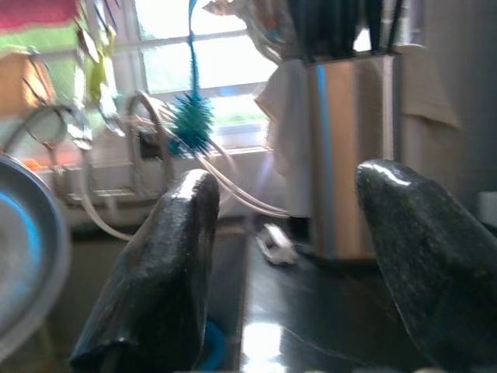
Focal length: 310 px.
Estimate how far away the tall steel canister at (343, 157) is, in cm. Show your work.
True size ≈ 9.1 cm
Edges: (311, 158), (397, 156)
Size in the image = √((397 − 311)² + (158 − 156)²) = 86 px
Depth = focal length × true size ÷ size in the image = 310 × 9.1 ÷ 86 = 32.8 cm
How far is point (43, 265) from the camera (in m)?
0.272
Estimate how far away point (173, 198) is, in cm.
7.4
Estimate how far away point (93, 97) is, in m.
0.514
